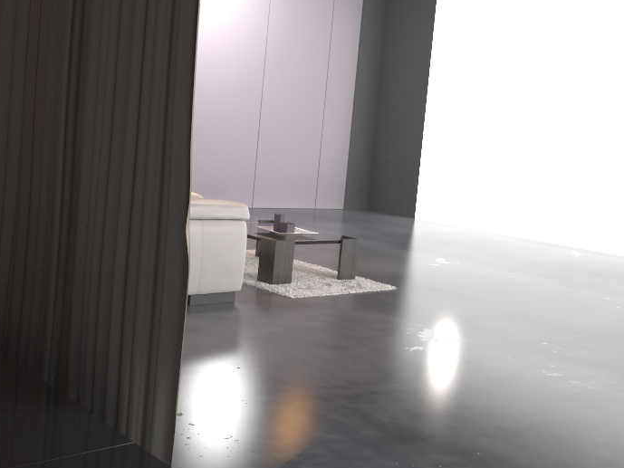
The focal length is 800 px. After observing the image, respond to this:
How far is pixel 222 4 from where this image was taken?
29.2ft

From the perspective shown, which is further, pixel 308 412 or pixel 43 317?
pixel 308 412

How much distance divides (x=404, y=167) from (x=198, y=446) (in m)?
8.31

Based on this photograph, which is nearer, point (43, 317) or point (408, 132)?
point (43, 317)

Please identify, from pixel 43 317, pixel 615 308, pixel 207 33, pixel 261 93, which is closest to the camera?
pixel 43 317

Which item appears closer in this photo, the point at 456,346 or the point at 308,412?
the point at 308,412

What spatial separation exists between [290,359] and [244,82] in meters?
6.36

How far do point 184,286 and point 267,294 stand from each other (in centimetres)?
288

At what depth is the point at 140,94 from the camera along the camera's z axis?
1.89m

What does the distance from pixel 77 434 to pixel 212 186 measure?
766 centimetres

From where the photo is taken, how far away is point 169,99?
179cm

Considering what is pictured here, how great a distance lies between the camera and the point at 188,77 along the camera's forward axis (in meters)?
1.72

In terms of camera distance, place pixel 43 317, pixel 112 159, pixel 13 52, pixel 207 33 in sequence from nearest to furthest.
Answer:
1. pixel 112 159
2. pixel 43 317
3. pixel 13 52
4. pixel 207 33

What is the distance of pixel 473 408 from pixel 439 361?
600 millimetres

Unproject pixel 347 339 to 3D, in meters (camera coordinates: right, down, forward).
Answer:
(0.17, 0.49, 3.78)

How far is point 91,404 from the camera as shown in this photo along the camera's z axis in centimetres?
208

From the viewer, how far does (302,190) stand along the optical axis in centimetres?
1009

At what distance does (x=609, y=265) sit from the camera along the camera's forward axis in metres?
7.29

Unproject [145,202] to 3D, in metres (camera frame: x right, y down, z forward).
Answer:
(-0.38, -0.07, 1.84)

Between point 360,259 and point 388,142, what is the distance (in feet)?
15.1

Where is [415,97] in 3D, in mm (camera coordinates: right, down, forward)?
(1335, -1769, 10247)

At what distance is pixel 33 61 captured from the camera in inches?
93.2

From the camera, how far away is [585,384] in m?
3.36
